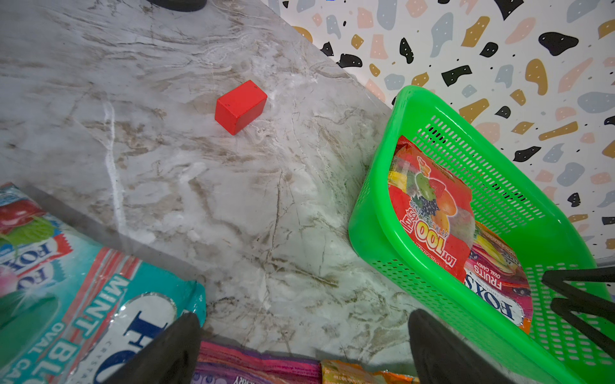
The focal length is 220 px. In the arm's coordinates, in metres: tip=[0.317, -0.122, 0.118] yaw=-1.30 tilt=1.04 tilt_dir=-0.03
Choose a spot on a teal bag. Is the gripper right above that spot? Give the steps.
Teal bag: pixel (83, 300)
Going straight down, the gripper lands at: (246, 324)
Gap right in the picture: about -0.102 m
Gap up in the picture: about 0.012 m
Picture right, in the arm's axes = (cos(yaw), sin(yaw)) = (cos(-1.30), sin(-1.30)) = (0.267, -0.964)
Picture up, in the arm's axes = (-sin(yaw), cos(yaw)) = (0.964, 0.267)
Move = gap right * picture right + gap up * picture up = -0.102 * (0.267, -0.964) + 0.012 * (0.964, 0.267) = (-0.016, 0.102) m
Goal = tip + move = (0.317, -0.122) + (-0.016, 0.102) = (0.301, -0.020) m
Distance to move = sqrt((-0.016)^2 + 0.102^2) = 0.103 m
Lined up (within 0.02 m)? 0.103 >= 0.02, so no
